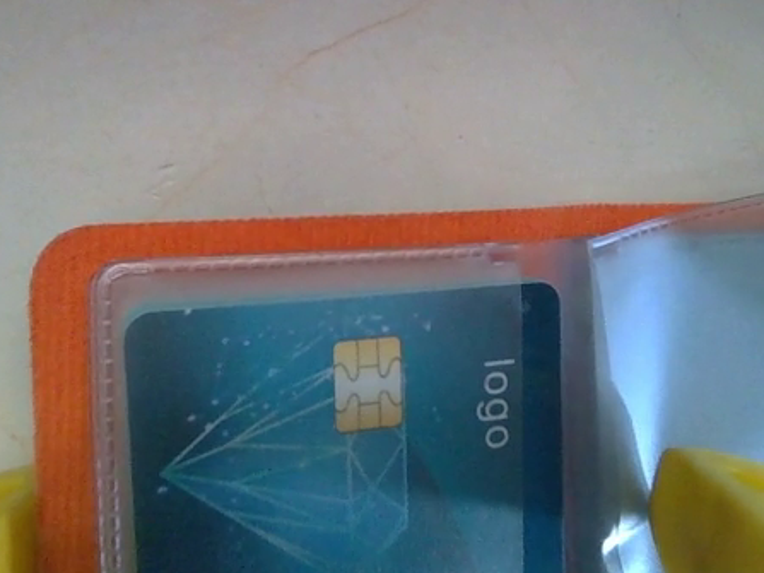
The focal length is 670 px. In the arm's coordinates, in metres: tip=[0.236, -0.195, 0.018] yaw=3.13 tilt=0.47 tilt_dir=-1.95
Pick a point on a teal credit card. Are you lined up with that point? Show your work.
Teal credit card: pixel (347, 462)
Going straight down, the gripper lands at: (372, 485)
Error right in the image ≈ -0.005 m
Error up in the image ≈ 0.009 m
Image right, in the arm's axes = (cos(yaw), sin(yaw)) = (cos(3.13), sin(3.13)) = (-1.000, 0.012)
Image up, in the arm's axes = (-sin(yaw), cos(yaw)) = (-0.012, -1.000)
Move = error right × image right + error up × image up = -0.005 × (-1.000, 0.012) + 0.009 × (-0.012, -1.000) = (0.005, -0.009) m
Target = tip + move = (0.236, -0.195) + (0.005, -0.009) = (0.241, -0.204) m
Length of the move = √(0.005² + (-0.009)²) = 0.010 m
Lined up (within 0.02 m)? 0.010 < 0.02, so yes
